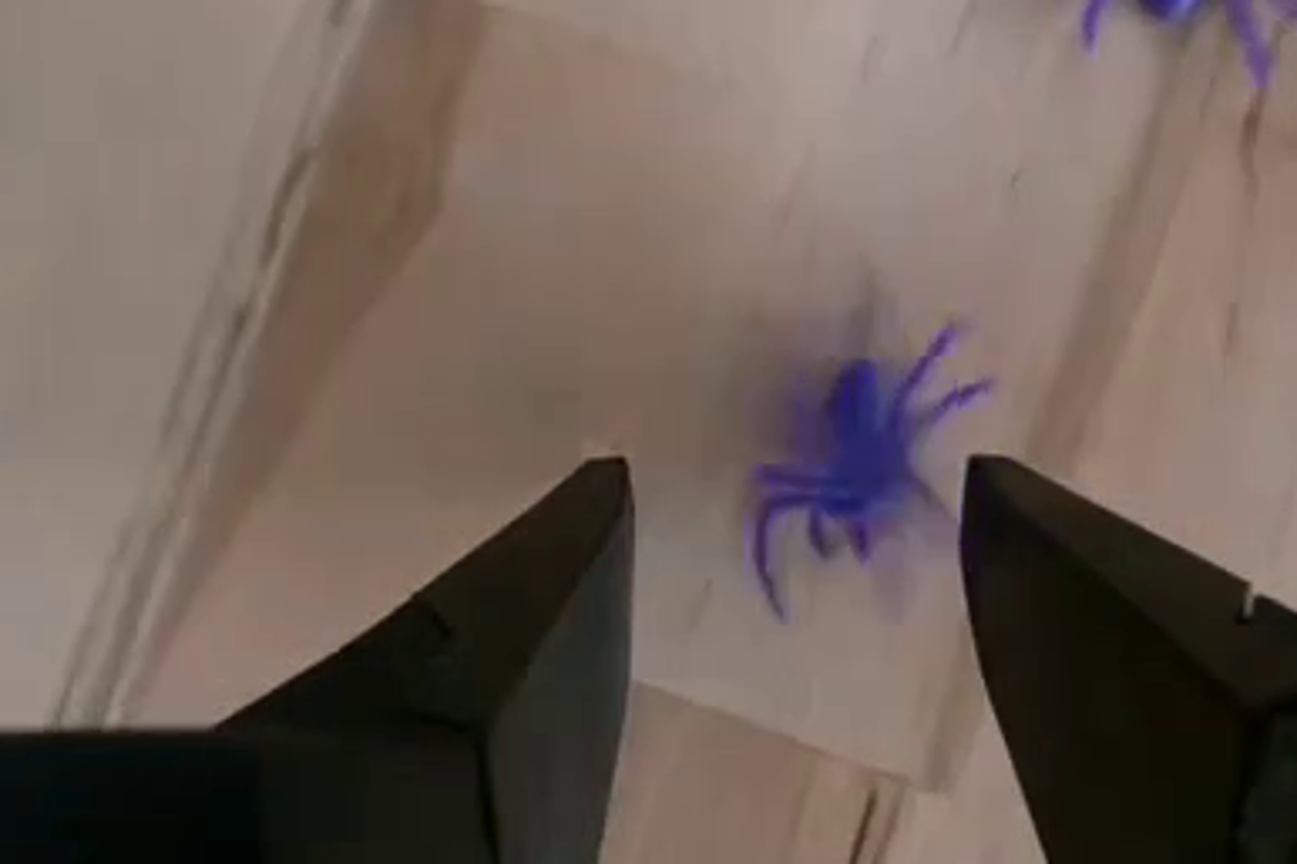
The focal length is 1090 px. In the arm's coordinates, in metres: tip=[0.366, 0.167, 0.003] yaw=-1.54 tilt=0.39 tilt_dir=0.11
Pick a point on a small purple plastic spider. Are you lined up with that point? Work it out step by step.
Small purple plastic spider: pixel (848, 482)
Going straight down, the gripper lands at: (810, 491)
Error right in the image ~ 0.004 m
Error up in the image ~ 0.001 m
Image right, in the arm's axes = (cos(yaw), sin(yaw)) = (cos(-1.54), sin(-1.54)) = (0.031, -1.000)
Image up, in the arm's axes = (-sin(yaw), cos(yaw)) = (1.000, 0.031)
Move = error right * image right + error up * image up = 0.004 * (0.031, -1.000) + 0.001 * (1.000, 0.031) = (0.001, -0.004) m
Target = tip + move = (0.366, 0.167) + (0.001, -0.004) = (0.367, 0.163) m
Distance to move = sqrt(0.001**2 + (-0.004)**2) = 0.004 m
Lined up (within 0.02 m)? 0.004 < 0.02, so yes
